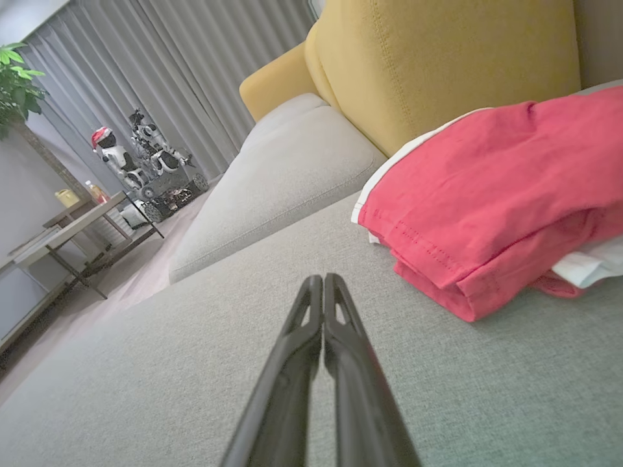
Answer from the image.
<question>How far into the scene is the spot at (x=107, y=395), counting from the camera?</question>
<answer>31.1 cm</answer>
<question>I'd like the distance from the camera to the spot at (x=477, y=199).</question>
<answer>19.0 cm</answer>
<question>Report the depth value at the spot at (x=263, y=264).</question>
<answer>37.7 cm</answer>
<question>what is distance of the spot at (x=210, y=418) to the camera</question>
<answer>21.9 cm</answer>
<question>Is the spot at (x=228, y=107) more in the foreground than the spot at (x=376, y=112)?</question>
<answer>no</answer>
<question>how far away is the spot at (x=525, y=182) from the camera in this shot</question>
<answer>17.4 cm</answer>
